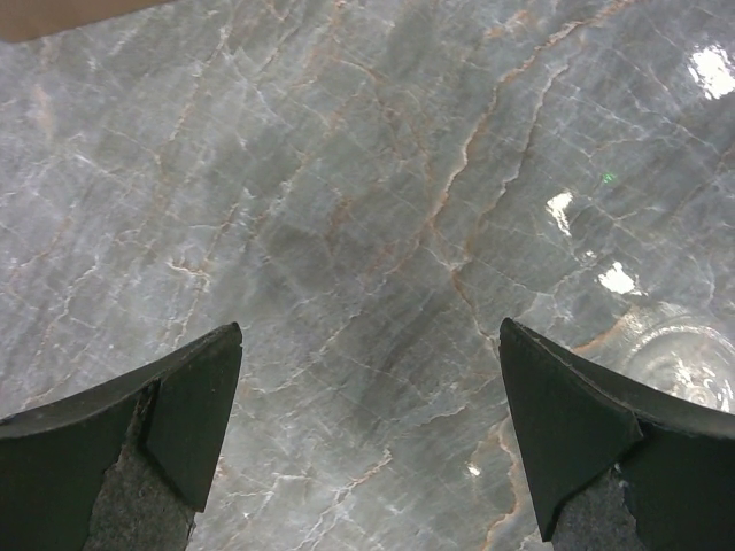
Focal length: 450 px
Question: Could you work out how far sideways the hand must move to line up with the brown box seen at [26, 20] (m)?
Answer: Left by 0.150 metres

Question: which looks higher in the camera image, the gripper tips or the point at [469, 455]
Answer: The gripper tips

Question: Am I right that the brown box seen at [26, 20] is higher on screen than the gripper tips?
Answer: Yes

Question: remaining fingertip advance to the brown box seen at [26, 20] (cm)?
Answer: 13.0 centimetres

